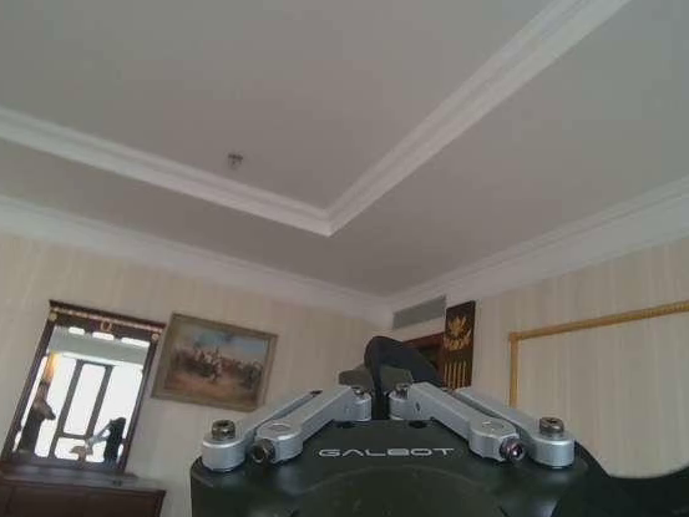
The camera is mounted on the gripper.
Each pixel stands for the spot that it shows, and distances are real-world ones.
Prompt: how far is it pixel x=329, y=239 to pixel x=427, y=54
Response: 157.9 cm.

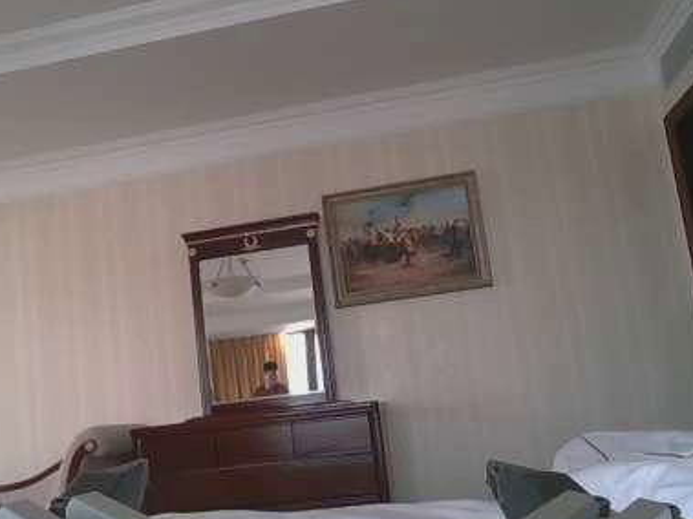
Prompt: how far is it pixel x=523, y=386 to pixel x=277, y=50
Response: 195.3 cm.

